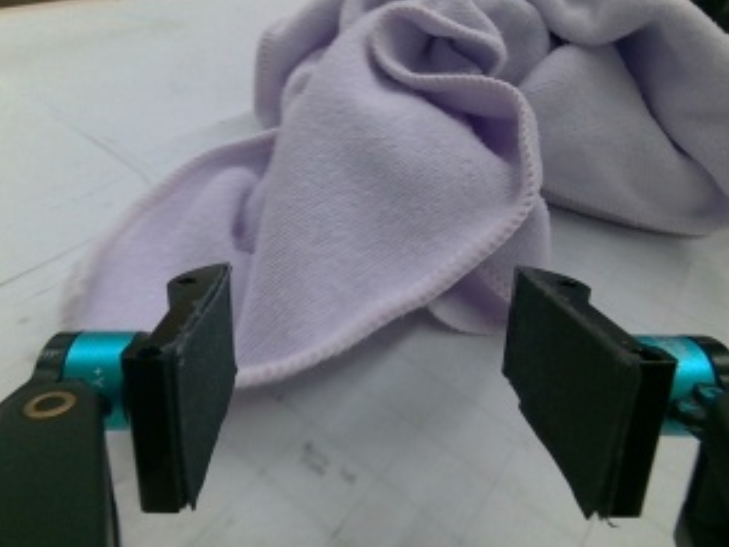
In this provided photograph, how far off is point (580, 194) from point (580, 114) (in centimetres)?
3.8

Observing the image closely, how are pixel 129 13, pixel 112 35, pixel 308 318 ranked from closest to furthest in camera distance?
1. pixel 308 318
2. pixel 112 35
3. pixel 129 13

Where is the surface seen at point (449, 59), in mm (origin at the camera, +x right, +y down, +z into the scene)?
(29, -75, 188)

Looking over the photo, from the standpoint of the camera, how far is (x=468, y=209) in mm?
150

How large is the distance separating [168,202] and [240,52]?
201 mm

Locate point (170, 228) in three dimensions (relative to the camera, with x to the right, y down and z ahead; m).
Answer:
(-0.068, -0.016, 0.179)

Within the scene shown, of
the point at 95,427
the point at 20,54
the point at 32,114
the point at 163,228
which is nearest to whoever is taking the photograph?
the point at 95,427

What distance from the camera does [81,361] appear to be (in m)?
0.07

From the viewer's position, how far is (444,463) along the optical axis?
144 millimetres

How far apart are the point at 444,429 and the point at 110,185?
0.527 feet

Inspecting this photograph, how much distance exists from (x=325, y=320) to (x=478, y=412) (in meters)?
0.06

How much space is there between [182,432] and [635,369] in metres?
0.06

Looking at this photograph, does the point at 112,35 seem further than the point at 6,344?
Yes

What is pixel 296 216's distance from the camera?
0.490 feet

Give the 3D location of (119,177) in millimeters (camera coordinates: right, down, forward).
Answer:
(-103, -40, 213)

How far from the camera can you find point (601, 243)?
24.2 cm

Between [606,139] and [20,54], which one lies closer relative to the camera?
[606,139]

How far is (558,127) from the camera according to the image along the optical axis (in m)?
0.22

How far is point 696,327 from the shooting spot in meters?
0.21

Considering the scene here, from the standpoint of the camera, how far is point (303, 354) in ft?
0.43

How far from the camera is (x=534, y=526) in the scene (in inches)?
5.35

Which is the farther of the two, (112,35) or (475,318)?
(112,35)

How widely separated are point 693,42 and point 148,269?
0.694 feet
